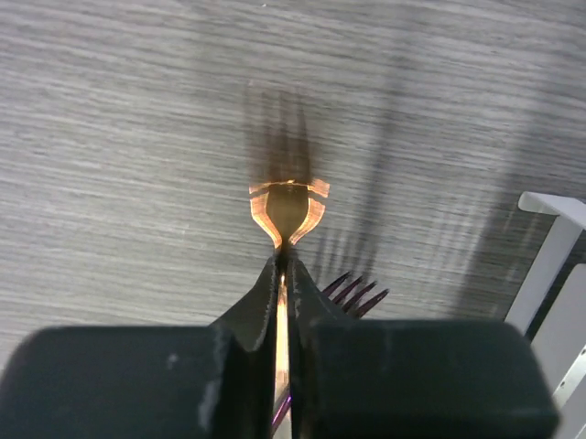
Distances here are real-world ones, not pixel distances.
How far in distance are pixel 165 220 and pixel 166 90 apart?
1.98 inches

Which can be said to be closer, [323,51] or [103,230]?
[323,51]

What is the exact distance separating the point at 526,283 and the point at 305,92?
12.1 cm

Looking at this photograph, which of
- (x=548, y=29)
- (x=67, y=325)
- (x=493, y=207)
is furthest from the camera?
(x=67, y=325)

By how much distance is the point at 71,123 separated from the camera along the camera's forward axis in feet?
0.425

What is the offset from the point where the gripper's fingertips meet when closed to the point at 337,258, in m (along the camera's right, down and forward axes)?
(0.021, -0.003, 0.000)

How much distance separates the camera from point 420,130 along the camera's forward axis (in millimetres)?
128

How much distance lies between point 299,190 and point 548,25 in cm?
9.7

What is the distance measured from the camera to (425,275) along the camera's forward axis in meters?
0.152

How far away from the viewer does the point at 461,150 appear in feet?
0.427

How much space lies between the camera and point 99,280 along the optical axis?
0.157 metres

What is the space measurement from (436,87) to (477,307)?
0.097 metres

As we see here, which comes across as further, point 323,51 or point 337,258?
point 337,258

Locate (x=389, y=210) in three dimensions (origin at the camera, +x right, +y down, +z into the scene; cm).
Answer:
(3.7, -0.4, 14.0)

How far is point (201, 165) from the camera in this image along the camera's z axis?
0.135m

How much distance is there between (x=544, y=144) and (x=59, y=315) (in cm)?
21.6

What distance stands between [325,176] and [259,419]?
0.090 meters

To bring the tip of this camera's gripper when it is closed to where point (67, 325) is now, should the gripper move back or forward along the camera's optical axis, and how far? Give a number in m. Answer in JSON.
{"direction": "forward", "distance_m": 0.024}

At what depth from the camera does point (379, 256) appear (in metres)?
0.149

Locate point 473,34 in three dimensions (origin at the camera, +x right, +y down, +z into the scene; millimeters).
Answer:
(58, -60, 115)

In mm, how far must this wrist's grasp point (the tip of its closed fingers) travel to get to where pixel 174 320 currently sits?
61

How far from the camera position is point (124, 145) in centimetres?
13.2

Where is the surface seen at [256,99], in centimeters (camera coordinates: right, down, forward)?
(-1.3, -4.2, 12.5)

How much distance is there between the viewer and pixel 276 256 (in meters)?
0.146

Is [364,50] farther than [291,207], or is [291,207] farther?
[291,207]

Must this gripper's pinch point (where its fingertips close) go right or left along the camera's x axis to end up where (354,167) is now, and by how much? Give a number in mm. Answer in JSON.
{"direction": "right", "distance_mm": 26}

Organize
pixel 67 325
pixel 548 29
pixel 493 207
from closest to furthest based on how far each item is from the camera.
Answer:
pixel 548 29 → pixel 493 207 → pixel 67 325
